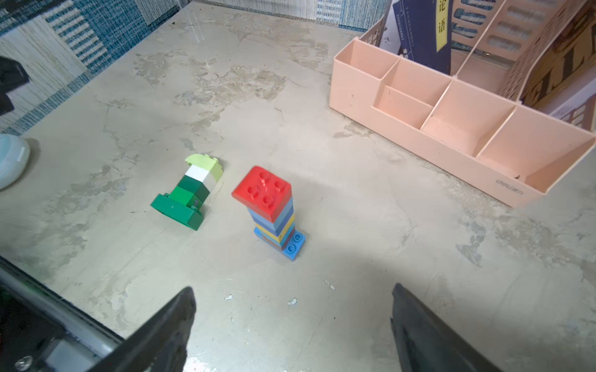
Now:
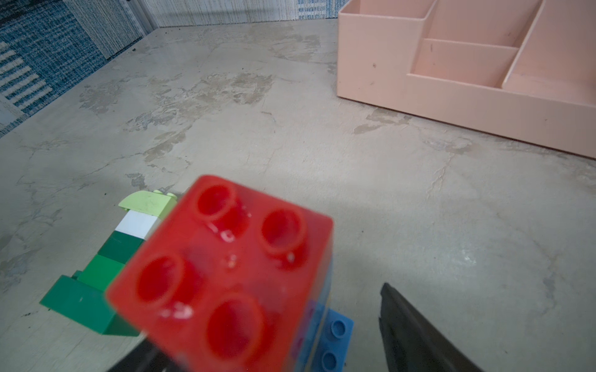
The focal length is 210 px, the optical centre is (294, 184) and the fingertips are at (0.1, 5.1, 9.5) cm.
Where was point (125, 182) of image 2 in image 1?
[180, 143]
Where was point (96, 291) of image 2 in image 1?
[180, 204]
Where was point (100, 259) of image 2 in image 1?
[178, 188]
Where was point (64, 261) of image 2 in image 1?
[148, 187]
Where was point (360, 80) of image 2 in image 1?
[344, 101]
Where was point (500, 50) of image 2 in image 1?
[424, 105]
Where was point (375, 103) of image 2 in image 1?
[352, 118]
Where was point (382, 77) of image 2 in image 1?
[357, 104]
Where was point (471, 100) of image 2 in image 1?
[403, 132]
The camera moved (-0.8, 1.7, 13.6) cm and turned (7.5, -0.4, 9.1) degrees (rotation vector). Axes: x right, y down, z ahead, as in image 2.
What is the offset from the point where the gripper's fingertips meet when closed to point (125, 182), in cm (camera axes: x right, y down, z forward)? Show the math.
Match in image 1: (180, 143)
Lens distortion: small
Without the rotation = (180, 143) rotated by (-7.5, 0.4, -9.1) degrees = (180, 189)
Parallax in x = 180 − 125 = 55 px
Pixels from centre = 180 − 294 = -114 px
Depth = (focal length × move right − pixels from centre × move ahead) ÷ parallax = (210 × (-0.8) − (-114) × 13.6) ÷ 55 = (-168 − (-1550.4)) ÷ 55 = 1382.4 ÷ 55 = 25.1 cm
Right of the camera = (x − centre x) × depth ÷ focal length = (125 − 294) × 25.1 ÷ 210 = -20.2 cm
Down from the camera = (y − centre y) × depth ÷ focal length = (182 − 184) × 25.1 ÷ 210 = -0.2 cm
From the fingertips = (right, down, depth) − fingertips = (-20.2, -0.2, 25.1) − (0.1, 5.1, 9.5) = (-20.3, -5.3, 15.6) cm
Between the fingers? no
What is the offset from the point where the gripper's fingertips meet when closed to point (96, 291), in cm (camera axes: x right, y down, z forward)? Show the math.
Match in image 1: (180, 204)
Lens distortion: small
Without the rotation = (180, 204) rotated by (-7.5, 0.4, -9.1) degrees = (186, 250)
Parallax in x = 186 − 96 = 90 px
Pixels from centre = 186 − 294 = -108 px
Depth = (focal length × move right − pixels from centre × move ahead) ÷ parallax = (210 × (-0.8) − (-108) × 13.6) ÷ 90 = (-168 − (-1468.8)) ÷ 90 = 1300.8 ÷ 90 = 14.5 cm
Right of the camera ≈ -13.8 cm
Down from the camera ≈ 6.9 cm
From the fingertips = (right, down, depth) − fingertips = (-13.8, 6.9, 14.5) − (0.1, 5.1, 9.5) = (-13.9, 1.8, 5.0) cm
Between the fingers? no
